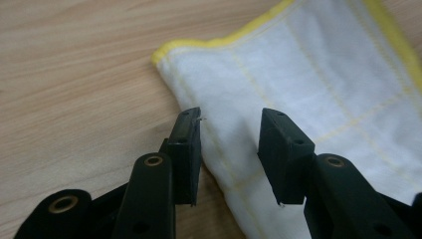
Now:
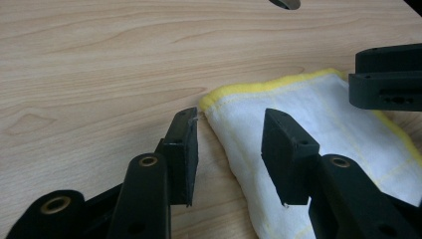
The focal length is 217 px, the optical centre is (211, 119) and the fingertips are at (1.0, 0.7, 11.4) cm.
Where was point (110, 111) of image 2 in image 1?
[59, 78]
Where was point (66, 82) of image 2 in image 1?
[15, 56]
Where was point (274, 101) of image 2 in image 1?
[231, 52]
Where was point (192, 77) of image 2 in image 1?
[146, 40]
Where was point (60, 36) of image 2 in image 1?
[9, 15]
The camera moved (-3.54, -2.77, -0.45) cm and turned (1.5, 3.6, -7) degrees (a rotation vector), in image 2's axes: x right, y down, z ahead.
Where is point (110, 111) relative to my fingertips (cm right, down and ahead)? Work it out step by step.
Match in image 1: (59, 78)
Lens distortion: small
Without the rotation = (59, 78) rotated by (-1.5, -3.6, 7) degrees = (45, 62)
Parallax in x = 45 - 110 = -65 px
Pixels from centre = 45 - 211 = -166 px
Depth = (focal length · move right - pixels from centre · move ahead) / parallax = (217 · (-3.54) - (-166) · (-0.45)) / (-65) = (-768.18 - 74.7) / (-65) = -842.88 / (-65) = 13.0 cm
Right of the camera = (x - centre x) · depth / focal length = (110 - 211) · 13.0 / 217 = -6.1 cm
Down from the camera = (y - centre y) · depth / focal length = (111 - 119) · 13.0 / 217 = -0.5 cm
Offset = (right, down, depth) - fingertips = (-6.1, -0.5, 13.0) - (1.0, 0.7, 11.4) = (-7.1, -1.2, 1.6) cm
Between the fingers? no
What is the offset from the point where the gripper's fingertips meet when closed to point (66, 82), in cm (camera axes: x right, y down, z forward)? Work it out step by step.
Match in image 1: (15, 56)
Lens distortion: small
Without the rotation = (15, 56) rotated by (-1.5, -3.6, 7) degrees = (0, 33)
Parallax in x = 0 - 66 = -66 px
Pixels from centre = 0 - 211 = -211 px
Depth = (focal length · move right - pixels from centre · move ahead) / parallax = (217 · (-3.54) - (-211) · (-0.45)) / (-66) = (-768.18 - 94.95) / (-66) = -863.13 / (-66) = 13.1 cm
Right of the camera ≈ -8.9 cm
Down from the camera ≈ -2.3 cm
Offset = (right, down, depth) - fingertips = (-8.9, -2.3, 13.1) - (1.0, 0.7, 11.4) = (-9.9, -3.0, 1.7) cm
Between the fingers? no
